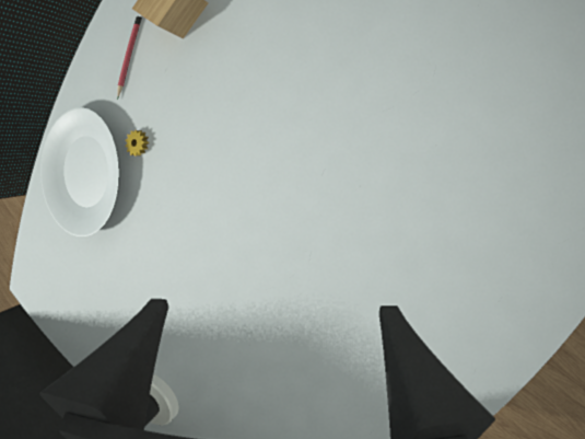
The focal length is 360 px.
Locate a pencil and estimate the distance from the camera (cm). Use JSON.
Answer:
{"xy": [128, 54], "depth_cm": 39.8}

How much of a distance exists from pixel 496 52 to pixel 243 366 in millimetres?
458

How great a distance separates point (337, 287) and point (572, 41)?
37.0 cm

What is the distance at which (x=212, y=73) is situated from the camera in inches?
14.86

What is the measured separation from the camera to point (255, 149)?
37.7 centimetres

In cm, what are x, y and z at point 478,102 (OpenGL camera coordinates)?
(17.9, 11.4, -30.6)

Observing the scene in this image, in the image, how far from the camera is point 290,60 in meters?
0.351

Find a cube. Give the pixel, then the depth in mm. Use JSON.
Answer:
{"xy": [170, 4], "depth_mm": 323}

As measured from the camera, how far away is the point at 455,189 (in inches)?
12.84

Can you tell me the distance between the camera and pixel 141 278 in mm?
449

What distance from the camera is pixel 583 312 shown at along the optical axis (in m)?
0.300

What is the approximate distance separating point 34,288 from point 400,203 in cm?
62.6

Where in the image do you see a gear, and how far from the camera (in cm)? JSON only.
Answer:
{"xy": [137, 142], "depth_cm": 40.6}

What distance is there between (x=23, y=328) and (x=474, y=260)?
0.820 m

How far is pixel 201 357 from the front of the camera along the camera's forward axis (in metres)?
0.442

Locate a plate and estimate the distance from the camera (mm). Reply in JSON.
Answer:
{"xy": [80, 172], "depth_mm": 451}

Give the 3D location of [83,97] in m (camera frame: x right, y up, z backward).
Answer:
(-0.299, 0.171, -0.437)

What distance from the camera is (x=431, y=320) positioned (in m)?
0.352
